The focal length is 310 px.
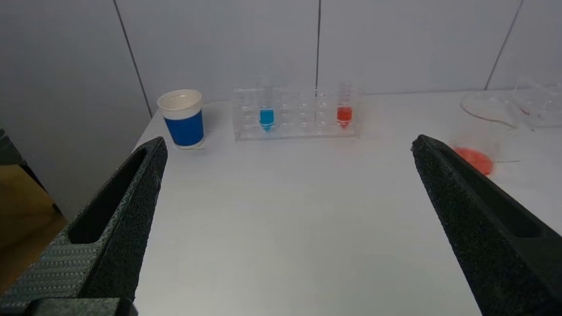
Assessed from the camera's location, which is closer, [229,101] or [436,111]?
[436,111]

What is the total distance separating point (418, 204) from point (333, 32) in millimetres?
385

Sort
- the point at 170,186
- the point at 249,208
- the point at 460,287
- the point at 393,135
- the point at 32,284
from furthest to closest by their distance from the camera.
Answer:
the point at 393,135, the point at 170,186, the point at 249,208, the point at 460,287, the point at 32,284

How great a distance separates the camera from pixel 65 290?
0.202 ft

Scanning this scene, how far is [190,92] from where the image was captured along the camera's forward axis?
0.591m

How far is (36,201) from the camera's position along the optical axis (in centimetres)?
153.7

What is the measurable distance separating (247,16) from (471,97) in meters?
0.517

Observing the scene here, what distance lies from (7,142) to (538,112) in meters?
1.515

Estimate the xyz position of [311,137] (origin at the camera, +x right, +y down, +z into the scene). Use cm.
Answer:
(5.8, -3.9, 60.2)

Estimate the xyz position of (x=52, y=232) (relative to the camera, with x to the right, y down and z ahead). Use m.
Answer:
(-1.046, 0.341, 1.381)

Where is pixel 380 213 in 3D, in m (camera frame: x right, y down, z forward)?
(0.142, 0.078, 0.453)

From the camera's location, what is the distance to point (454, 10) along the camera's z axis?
0.624 m

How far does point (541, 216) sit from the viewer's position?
0.438 meters

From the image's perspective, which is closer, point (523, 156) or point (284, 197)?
point (284, 197)

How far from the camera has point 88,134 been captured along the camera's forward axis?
834 mm

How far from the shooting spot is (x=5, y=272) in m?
1.235

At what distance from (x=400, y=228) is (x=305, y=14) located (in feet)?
1.448

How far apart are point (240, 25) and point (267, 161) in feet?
0.963

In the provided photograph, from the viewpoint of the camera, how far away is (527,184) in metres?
0.485

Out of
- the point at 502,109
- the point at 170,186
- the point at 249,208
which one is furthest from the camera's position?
the point at 502,109

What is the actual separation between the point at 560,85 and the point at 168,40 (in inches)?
31.78

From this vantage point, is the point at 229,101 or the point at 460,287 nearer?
the point at 460,287

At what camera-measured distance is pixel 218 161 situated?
554mm
